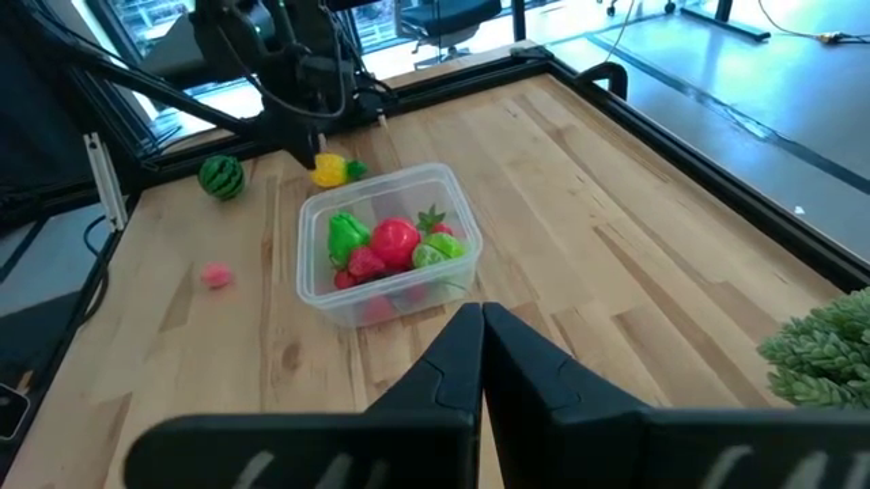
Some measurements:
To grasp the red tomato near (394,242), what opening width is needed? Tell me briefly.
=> About 4.6 centimetres, judging by the image.
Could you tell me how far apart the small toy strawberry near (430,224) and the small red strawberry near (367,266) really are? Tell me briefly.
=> Approximately 9.3 centimetres.
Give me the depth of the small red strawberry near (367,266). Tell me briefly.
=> Estimated at 44.2 centimetres.
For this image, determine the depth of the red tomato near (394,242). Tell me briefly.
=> That's 44.0 centimetres.
